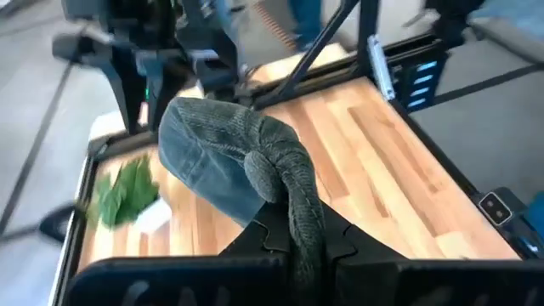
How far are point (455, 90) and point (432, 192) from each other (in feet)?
5.682

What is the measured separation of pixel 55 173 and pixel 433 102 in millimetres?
2660

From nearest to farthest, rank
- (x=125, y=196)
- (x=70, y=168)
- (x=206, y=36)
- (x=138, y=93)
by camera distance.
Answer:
(x=206, y=36) → (x=138, y=93) → (x=125, y=196) → (x=70, y=168)

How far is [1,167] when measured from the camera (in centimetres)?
239.8

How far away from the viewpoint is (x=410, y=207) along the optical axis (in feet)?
1.609

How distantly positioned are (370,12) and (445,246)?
50.9 cm

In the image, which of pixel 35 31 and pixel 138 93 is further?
pixel 35 31

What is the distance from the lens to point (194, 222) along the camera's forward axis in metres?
0.551

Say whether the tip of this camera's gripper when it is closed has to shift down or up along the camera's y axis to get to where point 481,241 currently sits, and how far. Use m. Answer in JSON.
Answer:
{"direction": "down", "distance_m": 0.118}

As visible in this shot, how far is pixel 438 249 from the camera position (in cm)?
43.9

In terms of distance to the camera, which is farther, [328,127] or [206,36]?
[328,127]

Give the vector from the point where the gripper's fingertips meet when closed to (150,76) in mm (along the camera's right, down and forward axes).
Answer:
(-135, -99, 166)

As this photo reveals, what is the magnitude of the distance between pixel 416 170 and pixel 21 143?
334.8 cm

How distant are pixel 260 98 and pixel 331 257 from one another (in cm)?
70.7

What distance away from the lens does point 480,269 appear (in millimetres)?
36

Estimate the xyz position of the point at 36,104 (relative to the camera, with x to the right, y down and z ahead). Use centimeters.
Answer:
(-258.6, -56.2, 295.5)

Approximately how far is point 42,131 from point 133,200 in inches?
116.17

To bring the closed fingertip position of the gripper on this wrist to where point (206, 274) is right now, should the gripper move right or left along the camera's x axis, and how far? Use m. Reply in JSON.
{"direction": "left", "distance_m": 0.019}

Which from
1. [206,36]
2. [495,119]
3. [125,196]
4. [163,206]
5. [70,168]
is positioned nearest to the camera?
[206,36]

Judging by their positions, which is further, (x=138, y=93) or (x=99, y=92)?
(x=99, y=92)

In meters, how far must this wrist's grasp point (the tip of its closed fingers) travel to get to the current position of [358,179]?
0.465

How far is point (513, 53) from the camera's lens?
1990 mm

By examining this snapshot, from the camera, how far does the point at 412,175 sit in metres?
0.529

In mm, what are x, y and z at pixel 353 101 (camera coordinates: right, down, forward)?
(198, -136, 691)

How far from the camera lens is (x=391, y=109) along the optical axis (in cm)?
65.1

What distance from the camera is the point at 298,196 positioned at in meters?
0.082

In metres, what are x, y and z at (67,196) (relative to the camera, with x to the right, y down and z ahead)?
(-1.533, 0.304, 2.020)
